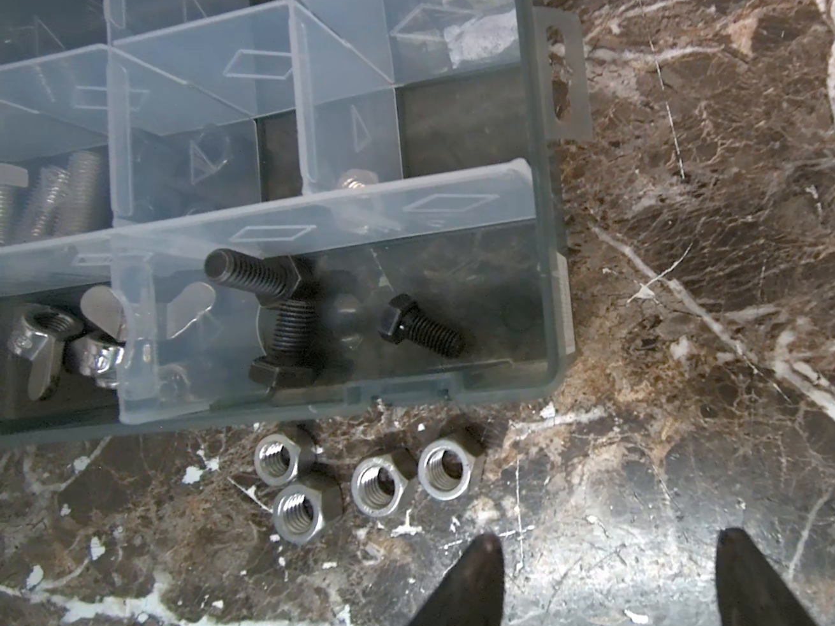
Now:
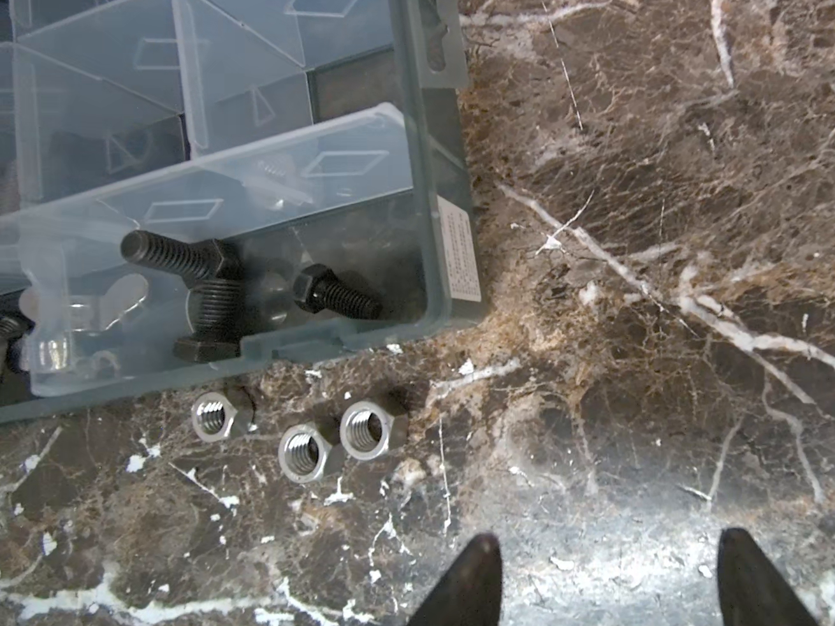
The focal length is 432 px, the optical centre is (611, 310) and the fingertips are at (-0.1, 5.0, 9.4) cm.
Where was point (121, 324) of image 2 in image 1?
[187, 333]
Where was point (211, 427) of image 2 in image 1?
[275, 471]
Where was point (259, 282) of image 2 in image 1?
[332, 302]
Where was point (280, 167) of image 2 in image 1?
[383, 201]
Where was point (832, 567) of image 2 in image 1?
out of view
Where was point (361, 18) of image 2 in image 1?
[464, 44]
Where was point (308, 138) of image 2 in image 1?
[432, 185]
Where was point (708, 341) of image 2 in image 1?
[801, 408]
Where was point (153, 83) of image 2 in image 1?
[237, 89]
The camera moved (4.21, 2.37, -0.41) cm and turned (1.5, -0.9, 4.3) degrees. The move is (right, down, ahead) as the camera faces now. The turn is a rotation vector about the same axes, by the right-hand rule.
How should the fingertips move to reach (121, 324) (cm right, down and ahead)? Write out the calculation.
Same point in image 1: (187, 333)
Lens distortion: small
Corrected for the turn = (187, 333) rotated by (-1.5, 0.9, -4.3) degrees = (202, 375)
Disparity in x = 202 - 121 = 81 px
Pixels from centre = 202 - 611 = -409 px
Depth = (focal length · move right - pixels from centre · move ahead) / disparity = (432 · 4.21 - (-409) · (-0.41)) / 81 = (1818.72 - 167.69) / 81 = 1651.03 / 81 = 20.4 cm
Right of the camera ≈ -23.3 cm
Down from the camera ≈ 0.6 cm
Offset = (right, down, depth) - fingertips = (-23.3, 0.6, 20.4) - (-0.1, 5.0, 9.4) = (-23.2, -4.4, 11.0) cm
Would closing now pinch that exact spot? no
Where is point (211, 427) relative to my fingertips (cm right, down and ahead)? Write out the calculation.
Same point in image 1: (275, 471)
Lens distortion: small
Corrected for the turn = (275, 471) rotated by (-1.5, 0.9, -4.3) degrees = (296, 507)
Disparity in x = 296 - 211 = 85 px
Pixels from centre = 296 - 611 = -315 px
Depth = (focal length · move right - pixels from centre · move ahead) / disparity = (432 · 4.21 - (-315) · (-0.41)) / 85 = (1818.72 - 129.15) / 85 = 1689.57 / 85 = 19.9 cm
Right of the camera ≈ -18.6 cm
Down from the camera ≈ 5.1 cm
Offset = (right, down, depth) - fingertips = (-18.6, 5.1, 19.9) - (-0.1, 5.0, 9.4) = (-18.5, 0.1, 10.5) cm
Would closing now pinch that exact spot? no
